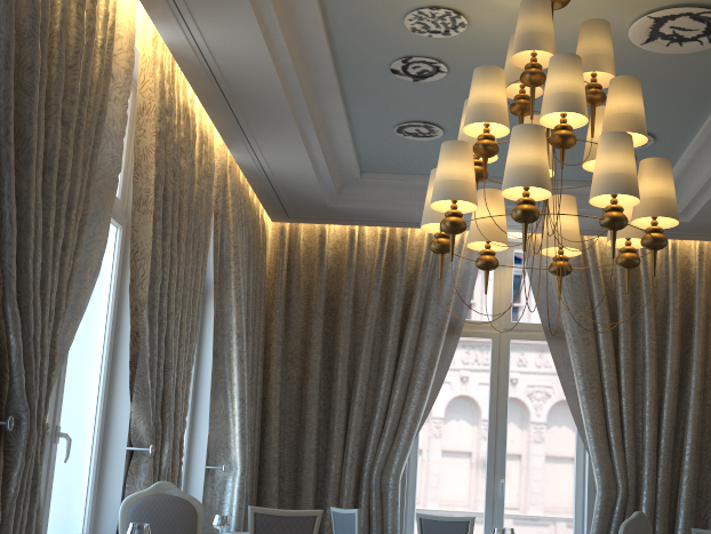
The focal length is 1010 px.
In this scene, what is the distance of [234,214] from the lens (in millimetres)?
9167

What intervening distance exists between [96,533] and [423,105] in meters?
4.08

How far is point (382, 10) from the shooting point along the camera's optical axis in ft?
21.9

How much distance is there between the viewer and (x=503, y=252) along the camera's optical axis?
439 inches

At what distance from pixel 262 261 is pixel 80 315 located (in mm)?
5025

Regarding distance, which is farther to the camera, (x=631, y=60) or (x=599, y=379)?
(x=599, y=379)

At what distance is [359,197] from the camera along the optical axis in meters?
10.1

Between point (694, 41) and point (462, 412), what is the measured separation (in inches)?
440

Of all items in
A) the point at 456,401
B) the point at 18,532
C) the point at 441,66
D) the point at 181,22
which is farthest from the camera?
the point at 456,401

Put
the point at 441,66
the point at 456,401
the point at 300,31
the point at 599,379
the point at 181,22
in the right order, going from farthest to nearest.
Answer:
the point at 456,401 > the point at 599,379 > the point at 441,66 > the point at 300,31 > the point at 181,22

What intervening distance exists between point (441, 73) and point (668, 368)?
4.48 meters

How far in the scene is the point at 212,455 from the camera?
367 inches

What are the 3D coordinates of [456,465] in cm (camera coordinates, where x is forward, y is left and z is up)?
(1695, -171, -336)

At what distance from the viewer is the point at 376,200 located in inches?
399

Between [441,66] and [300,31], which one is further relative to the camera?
[441,66]

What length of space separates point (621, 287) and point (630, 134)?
18.2ft

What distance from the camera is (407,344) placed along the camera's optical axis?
10494 mm

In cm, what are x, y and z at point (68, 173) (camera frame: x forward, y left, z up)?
(526, 147, 48)

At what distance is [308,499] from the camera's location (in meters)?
10.2

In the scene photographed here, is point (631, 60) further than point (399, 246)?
No

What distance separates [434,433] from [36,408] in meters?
12.8

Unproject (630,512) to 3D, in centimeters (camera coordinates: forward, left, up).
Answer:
(990, -273, -244)

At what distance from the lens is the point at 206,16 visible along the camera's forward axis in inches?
251
